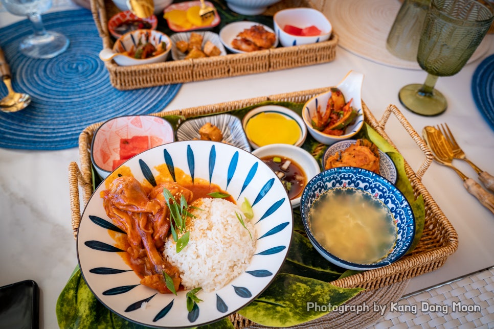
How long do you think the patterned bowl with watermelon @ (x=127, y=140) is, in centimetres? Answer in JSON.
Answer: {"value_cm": 9.6}
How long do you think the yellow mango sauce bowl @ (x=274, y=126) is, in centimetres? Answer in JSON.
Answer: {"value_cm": 7.8}
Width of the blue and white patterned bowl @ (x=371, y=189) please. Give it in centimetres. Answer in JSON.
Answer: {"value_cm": 11.5}
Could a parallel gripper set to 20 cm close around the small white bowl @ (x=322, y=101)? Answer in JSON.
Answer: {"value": true}
